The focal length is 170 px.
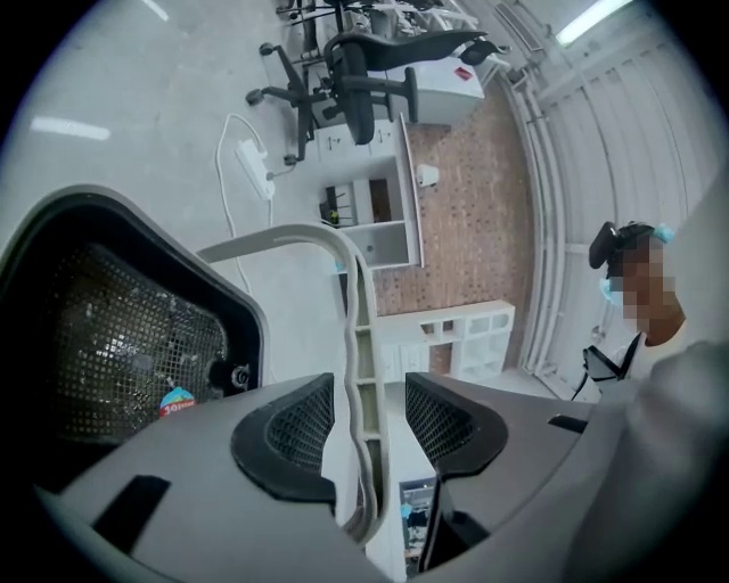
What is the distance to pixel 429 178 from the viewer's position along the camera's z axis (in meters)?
1.336

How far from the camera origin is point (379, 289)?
1.819 meters

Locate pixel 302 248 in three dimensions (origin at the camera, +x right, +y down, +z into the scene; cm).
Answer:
(-34.1, -22.1, 88.7)

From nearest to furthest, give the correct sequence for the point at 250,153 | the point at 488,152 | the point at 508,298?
the point at 250,153 → the point at 488,152 → the point at 508,298

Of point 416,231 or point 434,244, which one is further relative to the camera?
point 434,244

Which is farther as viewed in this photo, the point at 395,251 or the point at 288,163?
the point at 395,251

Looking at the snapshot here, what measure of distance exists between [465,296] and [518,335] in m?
1.166

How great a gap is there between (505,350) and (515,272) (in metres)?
0.941

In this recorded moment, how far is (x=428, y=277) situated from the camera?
1773 millimetres

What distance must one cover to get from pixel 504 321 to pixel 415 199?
1.595 m

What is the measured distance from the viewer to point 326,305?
1217 millimetres

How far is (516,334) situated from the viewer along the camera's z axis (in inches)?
74.89

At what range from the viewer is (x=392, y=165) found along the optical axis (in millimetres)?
1171

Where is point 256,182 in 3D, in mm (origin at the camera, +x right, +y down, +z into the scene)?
(-367, -362, 470)

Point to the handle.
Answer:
(363, 343)

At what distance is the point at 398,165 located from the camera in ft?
3.437

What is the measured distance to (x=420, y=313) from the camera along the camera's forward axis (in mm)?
1781

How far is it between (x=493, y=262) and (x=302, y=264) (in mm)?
1983
